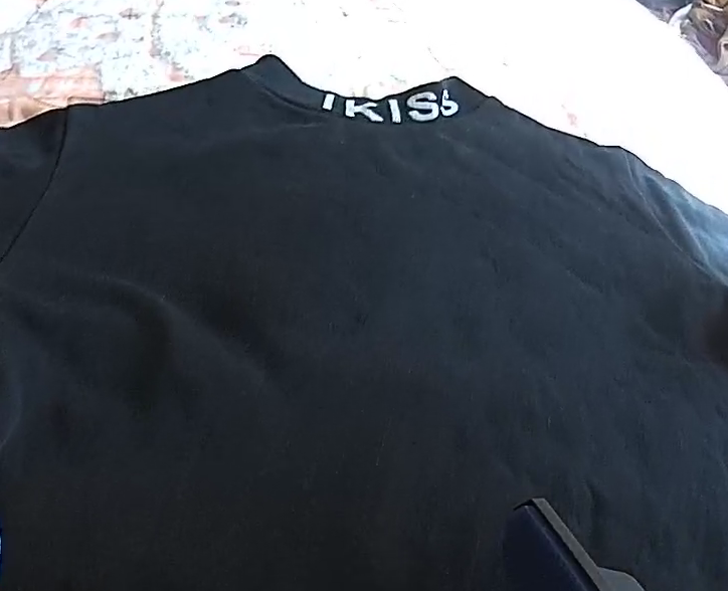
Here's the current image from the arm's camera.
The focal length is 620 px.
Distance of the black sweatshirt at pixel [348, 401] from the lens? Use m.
0.227
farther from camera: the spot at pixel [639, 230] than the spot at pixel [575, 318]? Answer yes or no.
yes
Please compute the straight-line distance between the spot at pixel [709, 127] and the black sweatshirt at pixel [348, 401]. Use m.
0.522
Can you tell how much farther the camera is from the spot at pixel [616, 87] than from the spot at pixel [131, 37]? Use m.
0.123
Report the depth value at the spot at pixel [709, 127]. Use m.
0.542
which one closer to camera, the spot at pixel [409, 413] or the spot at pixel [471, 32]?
spot at pixel [409, 413]
